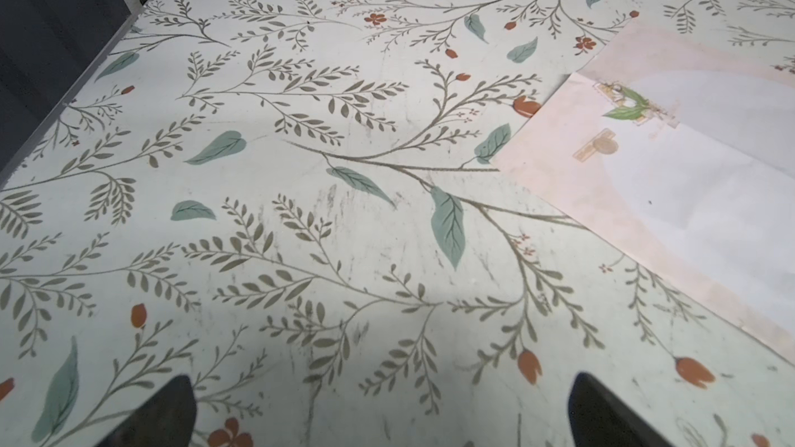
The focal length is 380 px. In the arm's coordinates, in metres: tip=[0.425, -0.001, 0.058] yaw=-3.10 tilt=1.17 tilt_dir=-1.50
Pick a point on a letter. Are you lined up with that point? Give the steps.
Letter: pixel (750, 206)
Where the gripper would land if it went straight down: (386, 431)
Gap right in the image: about 0.167 m
Gap up in the image: about 0.078 m
Image right, in the arm's axes = (cos(yaw), sin(yaw)) = (cos(-3.10), sin(-3.10)) = (-0.999, -0.042)
Image up, in the arm's axes = (-sin(yaw), cos(yaw)) = (0.042, -0.999)
Move = gap right * image right + gap up * image up = 0.167 * (-0.999, -0.042) + 0.078 * (0.042, -0.999) = (-0.164, -0.085) m
New position = tip + move = (0.425, -0.001) + (-0.164, -0.085) = (0.261, -0.086) m
Distance to move = sqrt((-0.164)^2 + (-0.085)^2) = 0.185 m
Lined up (within 0.02 m)? 0.185 >= 0.02, so no
